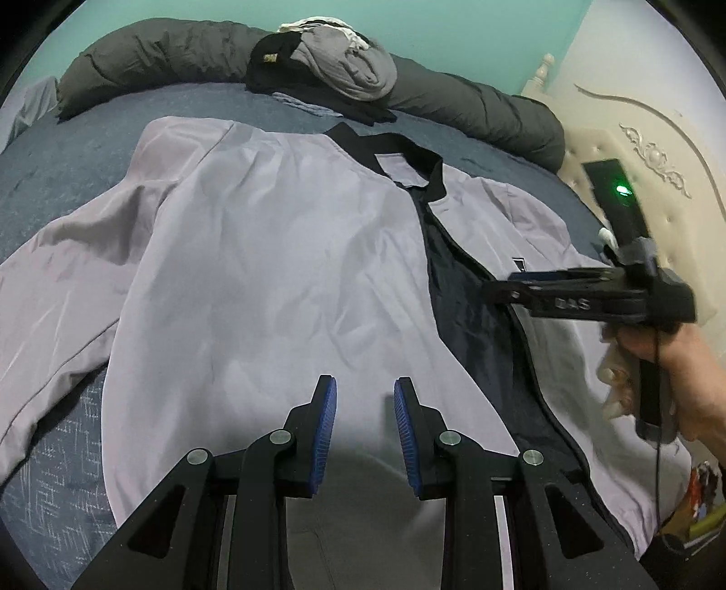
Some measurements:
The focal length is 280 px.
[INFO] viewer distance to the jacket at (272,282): 145 millimetres.
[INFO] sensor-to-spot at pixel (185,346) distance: 99 millimetres.
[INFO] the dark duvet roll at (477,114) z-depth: 668 millimetres.
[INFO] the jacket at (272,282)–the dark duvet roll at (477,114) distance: 885 millimetres.
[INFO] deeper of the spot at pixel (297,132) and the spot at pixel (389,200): The spot at pixel (297,132).
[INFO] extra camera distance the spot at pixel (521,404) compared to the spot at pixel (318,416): 84 millimetres.
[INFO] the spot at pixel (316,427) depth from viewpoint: 77 millimetres.
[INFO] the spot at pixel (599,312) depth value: 106 millimetres.
